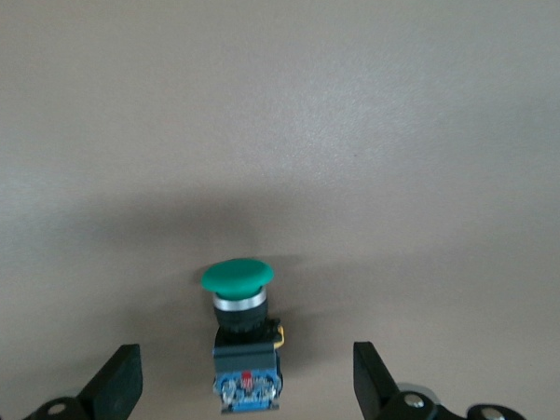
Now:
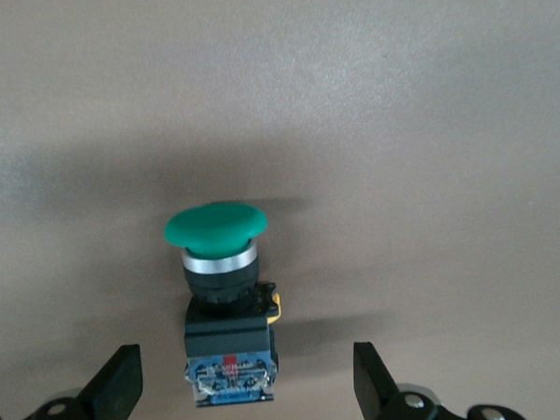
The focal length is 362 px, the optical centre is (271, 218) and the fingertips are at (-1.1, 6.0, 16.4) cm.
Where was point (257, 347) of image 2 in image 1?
[266, 366]
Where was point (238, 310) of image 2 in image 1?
[252, 338]
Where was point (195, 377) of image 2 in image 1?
[220, 389]
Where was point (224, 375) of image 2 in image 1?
[242, 388]
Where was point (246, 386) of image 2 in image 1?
[258, 396]
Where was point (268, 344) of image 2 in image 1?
[275, 363]
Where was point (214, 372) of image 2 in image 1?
[235, 385]
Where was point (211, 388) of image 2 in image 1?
[232, 399]
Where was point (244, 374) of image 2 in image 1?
[257, 387]
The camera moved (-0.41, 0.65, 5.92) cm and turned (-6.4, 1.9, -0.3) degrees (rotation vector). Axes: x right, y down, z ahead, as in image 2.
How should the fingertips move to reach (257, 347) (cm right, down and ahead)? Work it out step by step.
In image 1: (266, 366)
Lens distortion: small
With the camera's turn undone = (266, 366) rotated by (6.4, -1.9, 0.3) degrees = (254, 321)
Disparity in y = 321 - 347 = -26 px
Pixels from centre = 321 - 218 = 103 px
Depth = (focal length × move down - pixels from centre × move ahead) / disparity = (362 × 0.65 - 103 × 5.92) / (-26) = (235.3 - 609.76) / (-26) = -374.46 / (-26) = 14.4 cm
Right of the camera = (x - centre x) × depth / focal length = (257 - 271) × 14.4 / 362 = -0.6 cm
Down from the camera = (y - centre y) × depth / focal length = (347 - 218) × 14.4 / 362 = 5.1 cm
From the fingertips = (right, down, depth) - fingertips = (-0.6, 5.1, 14.4) - (-1.1, 6.0, 16.4) = (0.5, -0.9, -2.0) cm
Would the fingertips close on that exact spot? maybe
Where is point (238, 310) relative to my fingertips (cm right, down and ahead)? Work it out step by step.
In image 1: (252, 338)
Lens distortion: small
With the camera's turn undone = (252, 338) rotated by (6.4, -1.9, 0.3) degrees = (240, 295)
Disparity in y = 295 - 310 = -15 px
Pixels from centre = 295 - 218 = 77 px
Depth = (focal length × move down - pixels from centre × move ahead) / disparity = (362 × 0.65 - 77 × 5.92) / (-15) = (235.3 - 455.84) / (-15) = -220.54 / (-15) = 14.7 cm
Right of the camera = (x - centre x) × depth / focal length = (238 - 271) × 14.7 / 362 = -1.3 cm
Down from the camera = (y - centre y) × depth / focal length = (310 - 218) × 14.7 / 362 = 3.7 cm
From the fingertips = (right, down, depth) - fingertips = (-1.3, 3.7, 14.7) - (-1.1, 6.0, 16.4) = (-0.2, -2.3, -1.7) cm
Would the fingertips close on that exact spot? no
